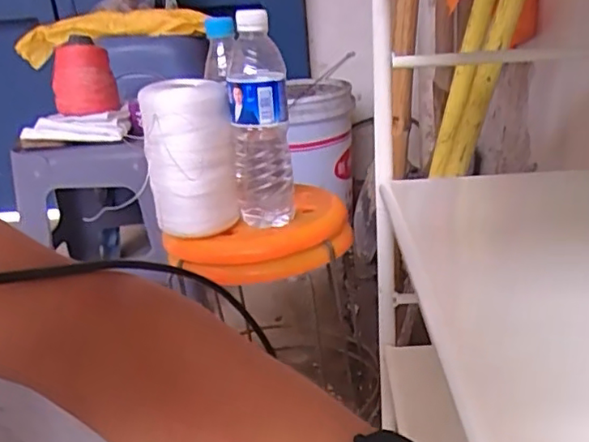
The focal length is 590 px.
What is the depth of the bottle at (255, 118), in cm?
65.1
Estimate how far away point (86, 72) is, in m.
0.95
